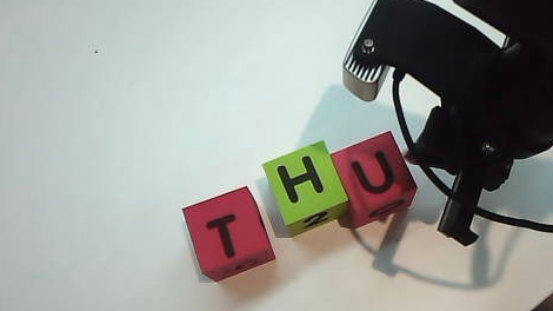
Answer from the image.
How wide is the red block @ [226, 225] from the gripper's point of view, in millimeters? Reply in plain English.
The red block @ [226, 225] is approximately 52 mm in width.

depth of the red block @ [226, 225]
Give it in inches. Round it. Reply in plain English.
From the lens, the red block @ [226, 225] is about 15 in away.

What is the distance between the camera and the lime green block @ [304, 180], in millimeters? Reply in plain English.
The distance between the lens and the lime green block @ [304, 180] is 399 mm.

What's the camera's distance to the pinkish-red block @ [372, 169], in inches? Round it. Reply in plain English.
The camera is separated from the pinkish-red block @ [372, 169] by 16 in.

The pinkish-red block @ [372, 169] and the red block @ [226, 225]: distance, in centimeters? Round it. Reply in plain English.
Measured point to point, the pinkish-red block @ [372, 169] and the red block @ [226, 225] are 12 cm apart.

